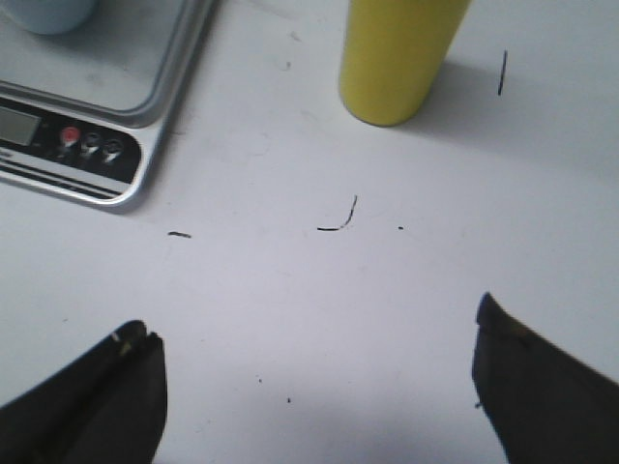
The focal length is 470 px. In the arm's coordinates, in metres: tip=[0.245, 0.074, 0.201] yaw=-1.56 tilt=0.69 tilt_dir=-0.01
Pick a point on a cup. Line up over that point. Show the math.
Cup: at (398, 39)
Where the gripper would land: (315, 371)
Offset right in the picture ≈ 0.048 m
Offset up in the picture ≈ 0.162 m
Picture right, in the arm's axes = (cos(yaw), sin(yaw)) = (cos(-1.56), sin(-1.56)) = (0.011, -1.000)
Picture up, in the arm's axes = (-sin(yaw), cos(yaw)) = (1.000, 0.011)
Move = offset right × picture right + offset up × picture up = 0.048 × (0.011, -1.000) + 0.162 × (1.000, 0.011) = (0.163, -0.046) m
New position = tip + move = (0.245, 0.074) + (0.163, -0.046) = (0.408, 0.028) m
Length of the move = √(0.163² + (-0.046)²) = 0.169 m
Lined up before the move (within 0.02 m)? 0.169 ≥ 0.02, so no
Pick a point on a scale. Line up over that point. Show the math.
Scale: at (89, 94)
Where the gripper would land: (315, 371)
Offset right in the picture ≈ -0.138 m
Offset up in the picture ≈ 0.170 m
Picture right, in the arm's axes = (cos(yaw), sin(yaw)) = (cos(-1.56), sin(-1.56)) = (0.011, -1.000)
Picture up, in the arm's axes = (-sin(yaw), cos(yaw)) = (1.000, 0.011)
Move = offset right × picture right + offset up × picture up = -0.138 × (0.011, -1.000) + 0.170 × (1.000, 0.011) = (0.168, 0.140) m
New position = tip + move = (0.245, 0.074) + (0.168, 0.140) = (0.413, 0.214) m
Length of the move = √(0.168² + 0.140²) = 0.219 m
Lined up before the move (within 0.02 m)? 0.219 ≥ 0.02, so no
